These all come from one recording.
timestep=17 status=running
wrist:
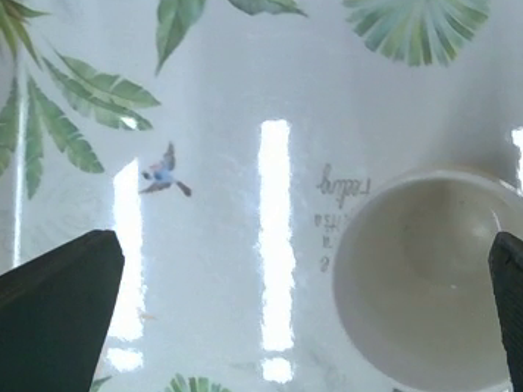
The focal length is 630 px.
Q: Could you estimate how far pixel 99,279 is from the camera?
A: Looks like 141 millimeters.
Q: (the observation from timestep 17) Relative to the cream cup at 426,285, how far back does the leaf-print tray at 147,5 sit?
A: It's 102 millimeters deeper.
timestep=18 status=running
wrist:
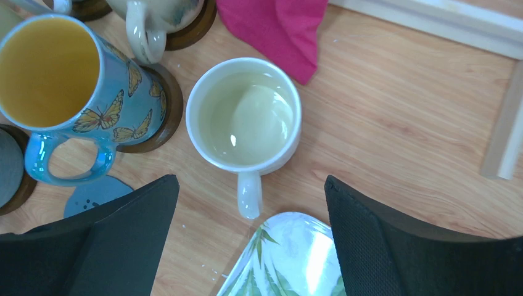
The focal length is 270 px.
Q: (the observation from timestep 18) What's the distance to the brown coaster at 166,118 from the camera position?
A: The brown coaster at 166,118 sits about 294 millimeters away.
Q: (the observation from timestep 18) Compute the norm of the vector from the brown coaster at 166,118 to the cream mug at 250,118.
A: That's roughly 93 millimeters.
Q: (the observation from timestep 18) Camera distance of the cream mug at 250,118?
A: Looks like 292 millimeters.
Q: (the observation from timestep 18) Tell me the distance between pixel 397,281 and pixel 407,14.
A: approx 298 millimeters
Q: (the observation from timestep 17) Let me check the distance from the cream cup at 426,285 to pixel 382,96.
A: I'd say 107 millimeters.
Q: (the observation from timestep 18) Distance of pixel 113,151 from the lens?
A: About 271 millimeters from the camera.
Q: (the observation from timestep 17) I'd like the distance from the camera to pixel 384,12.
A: I'd estimate 309 millimeters.
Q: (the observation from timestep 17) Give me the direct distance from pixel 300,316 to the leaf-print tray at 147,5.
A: Roughly 189 millimeters.
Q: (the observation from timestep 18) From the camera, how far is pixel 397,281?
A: 70 millimeters.
